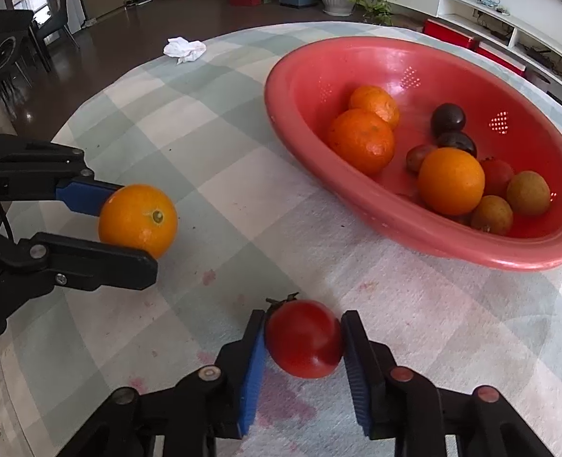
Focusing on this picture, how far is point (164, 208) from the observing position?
115mm

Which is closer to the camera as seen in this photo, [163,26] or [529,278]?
[529,278]

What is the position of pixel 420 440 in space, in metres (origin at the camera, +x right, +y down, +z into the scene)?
(0.030, 0.046, 0.047)

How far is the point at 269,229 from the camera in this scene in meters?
0.157

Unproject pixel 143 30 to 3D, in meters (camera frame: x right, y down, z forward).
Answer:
(-1.375, -1.937, 2.157)

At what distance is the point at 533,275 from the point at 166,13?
3.688 meters

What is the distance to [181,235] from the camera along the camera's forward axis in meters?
0.158

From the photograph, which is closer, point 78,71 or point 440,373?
point 440,373

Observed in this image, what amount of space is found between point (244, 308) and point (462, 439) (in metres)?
0.106

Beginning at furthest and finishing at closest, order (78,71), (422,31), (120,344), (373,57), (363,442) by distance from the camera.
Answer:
1. (78,71)
2. (422,31)
3. (373,57)
4. (120,344)
5. (363,442)

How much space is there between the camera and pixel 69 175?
12.2 centimetres

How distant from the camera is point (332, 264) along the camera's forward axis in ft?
0.467

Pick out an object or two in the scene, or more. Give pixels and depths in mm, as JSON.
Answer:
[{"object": "orange", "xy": [138, 222], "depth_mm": 107}, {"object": "red tomato", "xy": [304, 339], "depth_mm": 98}, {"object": "crumpled white tissue", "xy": [185, 49], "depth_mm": 278}]

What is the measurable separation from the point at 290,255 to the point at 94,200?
106 mm

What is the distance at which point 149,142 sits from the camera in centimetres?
20.6

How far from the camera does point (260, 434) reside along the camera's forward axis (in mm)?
100

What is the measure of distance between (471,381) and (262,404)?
98mm

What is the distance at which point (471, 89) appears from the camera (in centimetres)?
17.3
